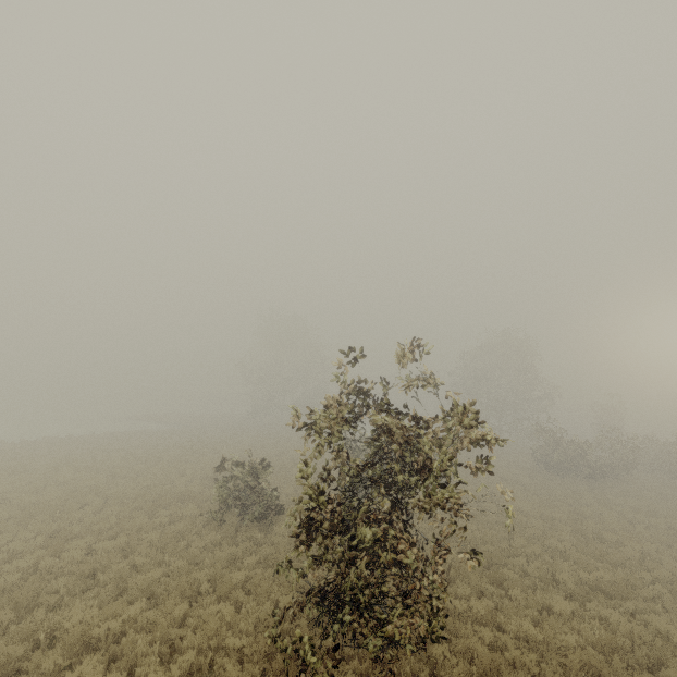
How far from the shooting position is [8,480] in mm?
18388

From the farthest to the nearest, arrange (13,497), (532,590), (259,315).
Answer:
(259,315) → (13,497) → (532,590)

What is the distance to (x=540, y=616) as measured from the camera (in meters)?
9.63

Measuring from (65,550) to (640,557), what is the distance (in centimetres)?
2129

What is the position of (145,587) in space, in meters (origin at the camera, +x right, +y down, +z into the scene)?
(-5.34, 6.93, 9.71)

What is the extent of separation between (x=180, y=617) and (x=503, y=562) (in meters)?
10.8

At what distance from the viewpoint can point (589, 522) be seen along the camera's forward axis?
53.5ft

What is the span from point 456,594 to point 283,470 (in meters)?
14.5

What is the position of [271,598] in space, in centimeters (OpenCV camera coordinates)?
(-184, 719, 963)

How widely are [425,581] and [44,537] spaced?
1368 cm

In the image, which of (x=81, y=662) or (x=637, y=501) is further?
(x=637, y=501)

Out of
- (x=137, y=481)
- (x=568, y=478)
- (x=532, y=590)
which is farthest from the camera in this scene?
(x=568, y=478)

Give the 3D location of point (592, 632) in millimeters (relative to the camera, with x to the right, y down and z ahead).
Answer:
(6519, 7587, 8881)

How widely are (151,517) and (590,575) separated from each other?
16.9m

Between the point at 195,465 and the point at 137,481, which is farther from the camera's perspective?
the point at 195,465

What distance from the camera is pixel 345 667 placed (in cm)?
721

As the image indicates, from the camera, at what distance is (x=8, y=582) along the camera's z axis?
369 inches

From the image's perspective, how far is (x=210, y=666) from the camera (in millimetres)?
7608

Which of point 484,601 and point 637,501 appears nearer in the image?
point 484,601

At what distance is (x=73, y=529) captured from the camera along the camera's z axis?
13245 millimetres
